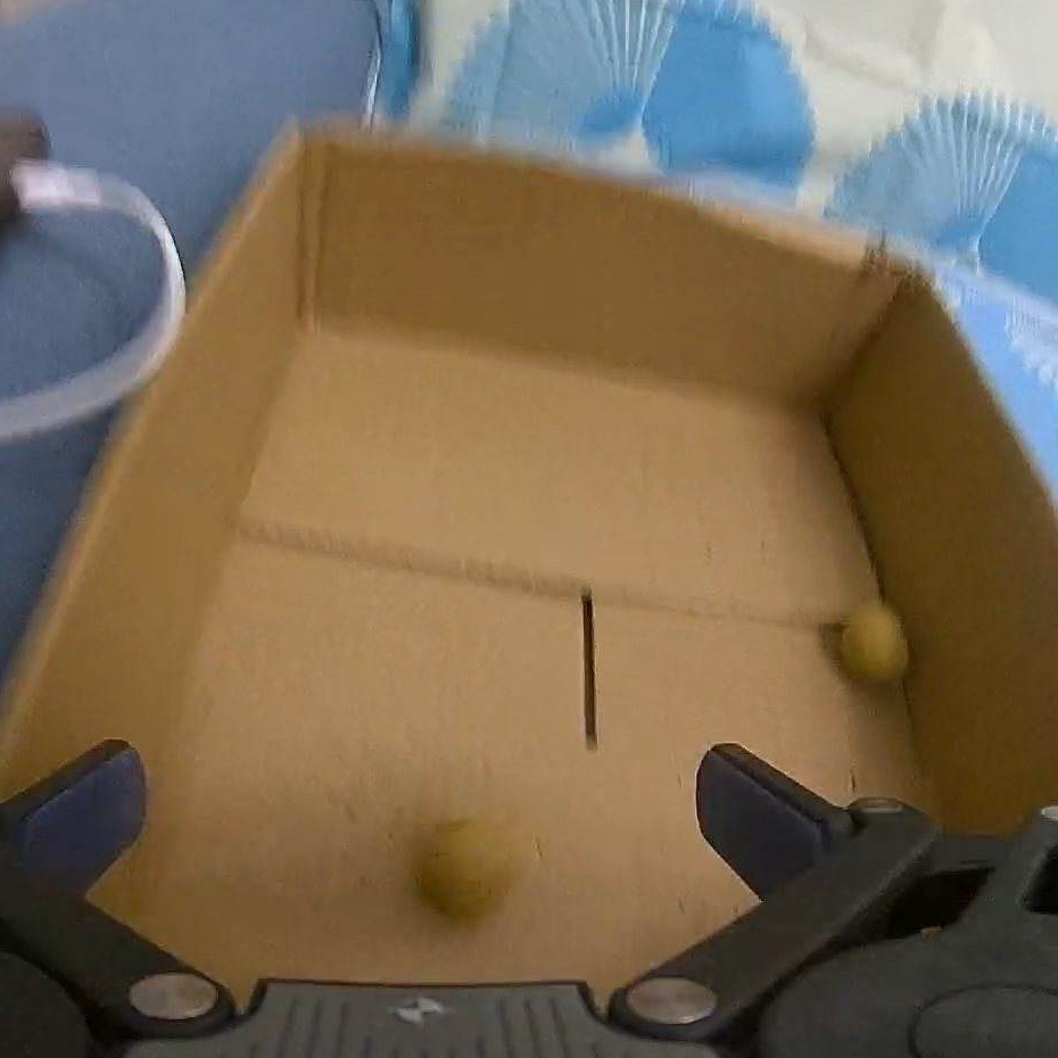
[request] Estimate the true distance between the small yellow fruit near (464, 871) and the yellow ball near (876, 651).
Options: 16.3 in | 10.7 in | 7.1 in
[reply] 7.1 in
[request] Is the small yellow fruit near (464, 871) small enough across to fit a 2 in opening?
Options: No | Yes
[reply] Yes
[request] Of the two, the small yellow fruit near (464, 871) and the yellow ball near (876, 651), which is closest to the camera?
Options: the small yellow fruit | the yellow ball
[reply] the small yellow fruit
